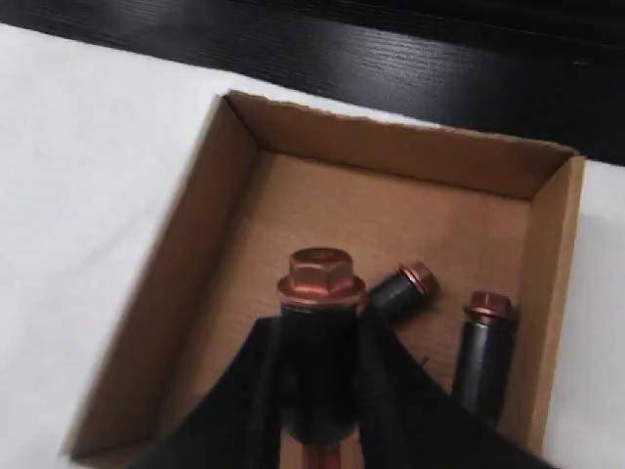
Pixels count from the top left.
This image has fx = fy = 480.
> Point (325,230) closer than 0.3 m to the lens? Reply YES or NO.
YES
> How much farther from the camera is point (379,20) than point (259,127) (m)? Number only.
0.047
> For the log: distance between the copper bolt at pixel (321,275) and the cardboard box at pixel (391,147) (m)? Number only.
0.116
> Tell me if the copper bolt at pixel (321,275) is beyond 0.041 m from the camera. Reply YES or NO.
YES
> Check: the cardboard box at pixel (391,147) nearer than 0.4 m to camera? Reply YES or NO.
YES
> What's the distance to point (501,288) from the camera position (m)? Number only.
0.205
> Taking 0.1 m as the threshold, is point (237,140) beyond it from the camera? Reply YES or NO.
YES
